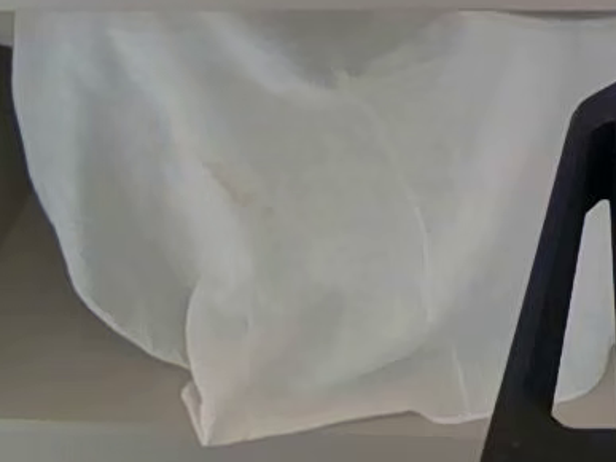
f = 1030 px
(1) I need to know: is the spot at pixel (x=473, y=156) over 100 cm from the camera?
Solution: no
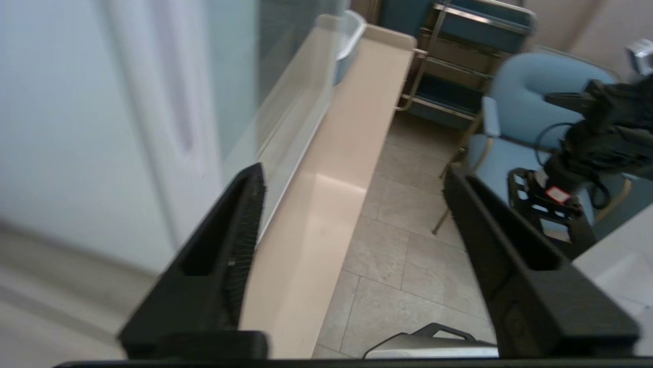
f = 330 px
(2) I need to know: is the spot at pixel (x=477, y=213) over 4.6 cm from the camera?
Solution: yes
